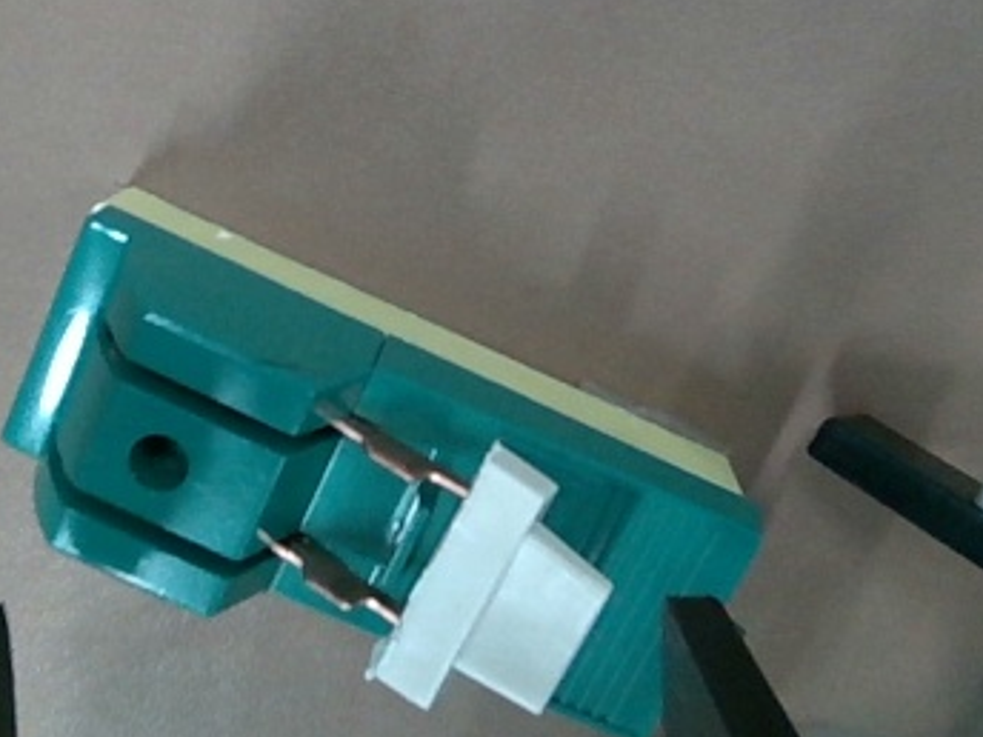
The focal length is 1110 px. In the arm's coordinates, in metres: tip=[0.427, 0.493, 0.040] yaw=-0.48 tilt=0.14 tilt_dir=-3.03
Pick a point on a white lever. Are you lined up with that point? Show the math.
White lever: at (492, 601)
Going straight down, the gripper lands at: (341, 613)
Offset right in the image ≈ 0.023 m
Offset up in the image ≈ 0.006 m
Image right, in the arm's axes = (cos(yaw), sin(yaw)) = (cos(-0.48), sin(-0.48)) = (0.887, -0.462)
Image up, in the arm's axes = (-sin(yaw), cos(yaw)) = (0.462, 0.887)
Move = offset right · image right + offset up · image up = 0.023 · (0.887, -0.462) + 0.006 · (0.462, 0.887) = (0.023, -0.005) m
Goal = tip + move = (0.427, 0.493) + (0.023, -0.005) = (0.450, 0.488) m
Distance to move = √(0.023² + (-0.005)²) = 0.024 m
Lined up (within 0.02 m)? 0.024 ≥ 0.02, so no
